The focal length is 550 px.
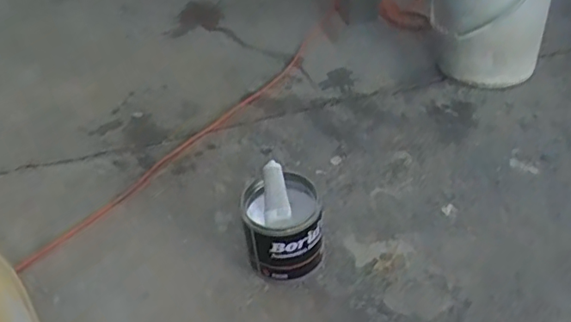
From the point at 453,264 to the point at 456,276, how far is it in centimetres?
3.4

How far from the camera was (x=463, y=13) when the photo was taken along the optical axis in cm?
142.3

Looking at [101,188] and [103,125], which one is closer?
[101,188]

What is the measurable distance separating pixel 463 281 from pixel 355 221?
0.248 metres

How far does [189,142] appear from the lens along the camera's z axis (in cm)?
142.4

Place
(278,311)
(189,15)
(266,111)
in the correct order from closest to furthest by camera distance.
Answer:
(278,311), (266,111), (189,15)

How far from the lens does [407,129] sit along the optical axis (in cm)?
137.0

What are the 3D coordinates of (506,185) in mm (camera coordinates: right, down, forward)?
(481, 53, 1202)

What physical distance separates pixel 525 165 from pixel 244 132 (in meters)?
0.680

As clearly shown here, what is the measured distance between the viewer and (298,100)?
1.566 meters

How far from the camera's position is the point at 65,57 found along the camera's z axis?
1.866 m

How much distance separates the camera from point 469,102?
1.444m

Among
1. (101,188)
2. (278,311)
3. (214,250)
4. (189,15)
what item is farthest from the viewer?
(189,15)

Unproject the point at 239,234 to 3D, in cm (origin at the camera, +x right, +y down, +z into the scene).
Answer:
(-9.6, 15.3, 115.3)

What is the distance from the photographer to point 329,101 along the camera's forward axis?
5.035 feet

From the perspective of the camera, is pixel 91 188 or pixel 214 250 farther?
pixel 91 188

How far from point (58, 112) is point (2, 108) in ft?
0.640

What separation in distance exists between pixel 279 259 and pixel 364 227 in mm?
216

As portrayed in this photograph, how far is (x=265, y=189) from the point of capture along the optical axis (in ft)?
3.437

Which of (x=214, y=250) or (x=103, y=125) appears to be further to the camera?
(x=103, y=125)

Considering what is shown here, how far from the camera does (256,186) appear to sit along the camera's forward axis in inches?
40.03

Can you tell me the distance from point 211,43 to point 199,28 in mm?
109

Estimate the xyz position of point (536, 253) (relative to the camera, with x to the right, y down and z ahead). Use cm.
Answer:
(48.2, 17.8, 106.4)
